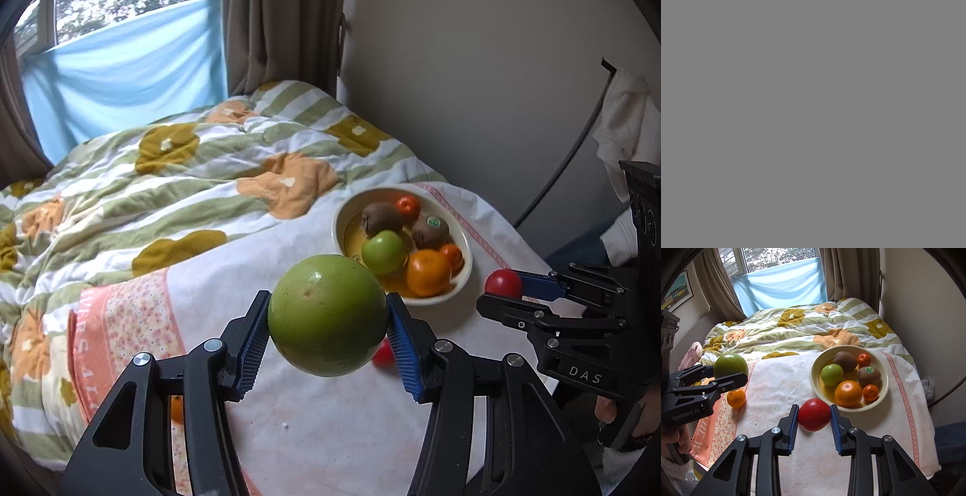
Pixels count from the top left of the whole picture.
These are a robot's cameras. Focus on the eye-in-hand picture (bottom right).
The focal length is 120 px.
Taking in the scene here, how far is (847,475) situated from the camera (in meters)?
0.164

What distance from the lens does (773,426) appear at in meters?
0.247

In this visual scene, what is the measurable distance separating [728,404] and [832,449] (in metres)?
0.328

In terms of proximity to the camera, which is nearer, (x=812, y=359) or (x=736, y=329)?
(x=812, y=359)

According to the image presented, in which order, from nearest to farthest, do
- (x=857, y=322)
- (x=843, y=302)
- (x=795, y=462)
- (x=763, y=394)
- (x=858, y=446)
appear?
(x=858, y=446)
(x=795, y=462)
(x=763, y=394)
(x=857, y=322)
(x=843, y=302)

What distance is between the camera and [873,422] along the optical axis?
222 mm

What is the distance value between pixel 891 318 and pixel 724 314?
6.518 ft

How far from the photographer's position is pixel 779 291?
1.095m

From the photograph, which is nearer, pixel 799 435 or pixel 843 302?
pixel 799 435

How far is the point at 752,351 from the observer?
2.473 ft

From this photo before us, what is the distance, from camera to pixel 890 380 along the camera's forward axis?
275mm

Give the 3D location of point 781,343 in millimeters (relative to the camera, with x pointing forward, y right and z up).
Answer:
(714, -207, 223)

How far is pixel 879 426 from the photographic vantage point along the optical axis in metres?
0.214

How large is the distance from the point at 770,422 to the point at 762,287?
1.541 m

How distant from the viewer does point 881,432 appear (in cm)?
20.5

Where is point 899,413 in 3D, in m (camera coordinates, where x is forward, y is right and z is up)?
(0.220, 0.209, -0.084)

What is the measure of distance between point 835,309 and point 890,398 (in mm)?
998
